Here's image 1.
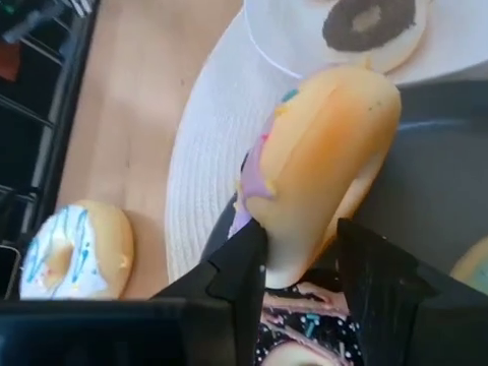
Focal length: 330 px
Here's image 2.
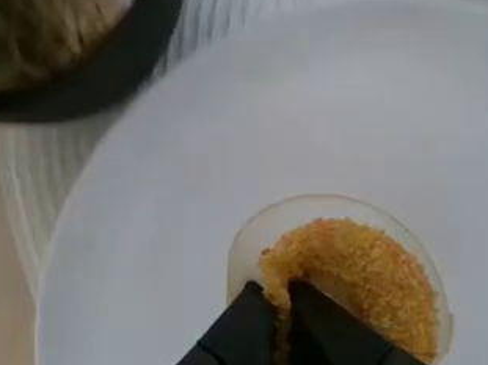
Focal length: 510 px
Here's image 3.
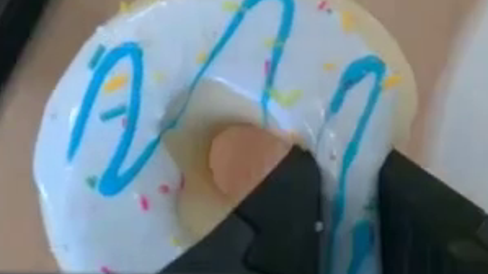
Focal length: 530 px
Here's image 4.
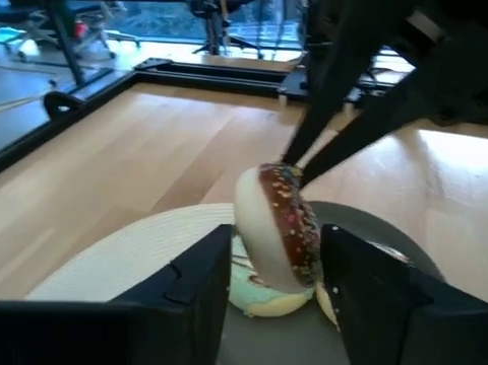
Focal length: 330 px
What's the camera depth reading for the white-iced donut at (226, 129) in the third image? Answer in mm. about 114 millimeters
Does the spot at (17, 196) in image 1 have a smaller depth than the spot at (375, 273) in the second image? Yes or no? no
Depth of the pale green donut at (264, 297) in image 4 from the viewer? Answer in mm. about 240 millimeters
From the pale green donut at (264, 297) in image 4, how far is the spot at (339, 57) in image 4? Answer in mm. about 180 millimeters
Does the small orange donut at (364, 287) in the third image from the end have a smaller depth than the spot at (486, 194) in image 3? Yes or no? yes
